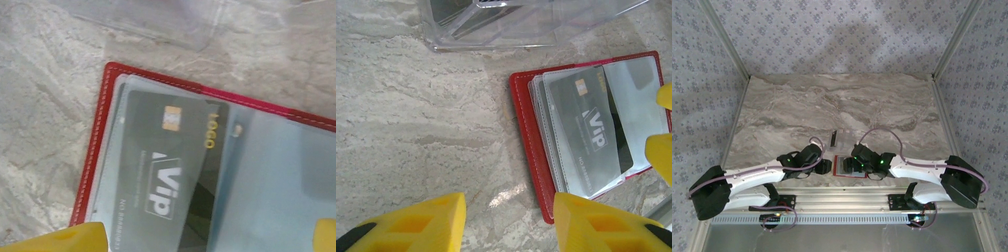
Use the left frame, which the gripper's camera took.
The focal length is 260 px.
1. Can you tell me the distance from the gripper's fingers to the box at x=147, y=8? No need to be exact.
Around 0.12 m to the box at x=147, y=8.
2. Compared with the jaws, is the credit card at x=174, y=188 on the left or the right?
Confirmed: left.
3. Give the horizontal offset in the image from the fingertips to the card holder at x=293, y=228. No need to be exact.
Close to 0.04 m to the right.
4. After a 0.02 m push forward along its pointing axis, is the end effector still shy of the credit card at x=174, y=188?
yes
